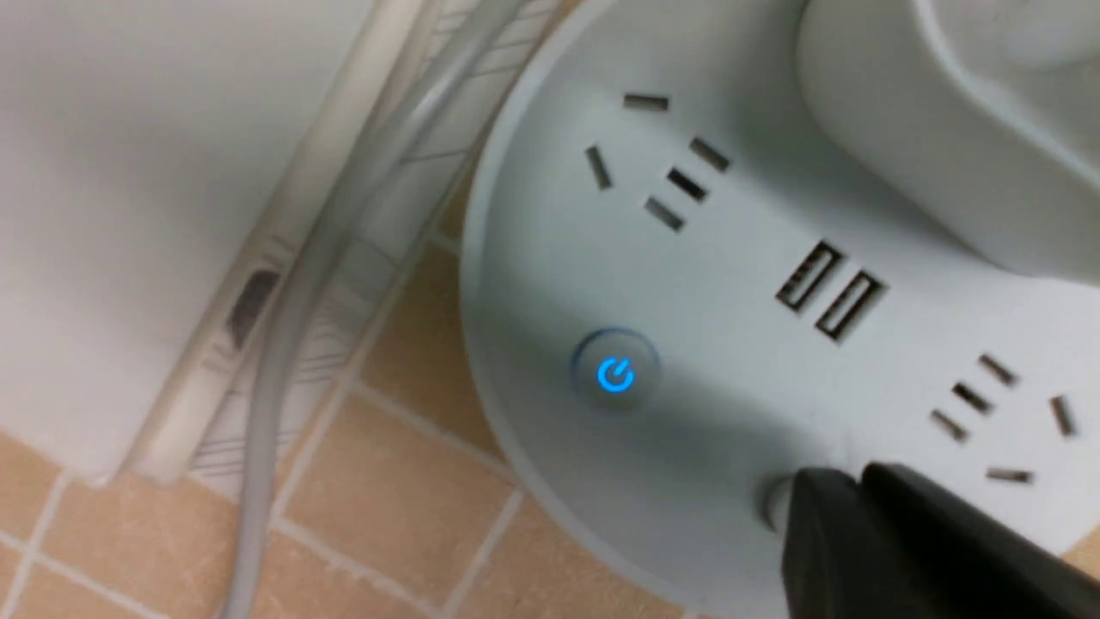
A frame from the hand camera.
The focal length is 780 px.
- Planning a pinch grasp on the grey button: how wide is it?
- 1.6 centimeters
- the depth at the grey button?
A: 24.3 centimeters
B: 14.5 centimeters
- B
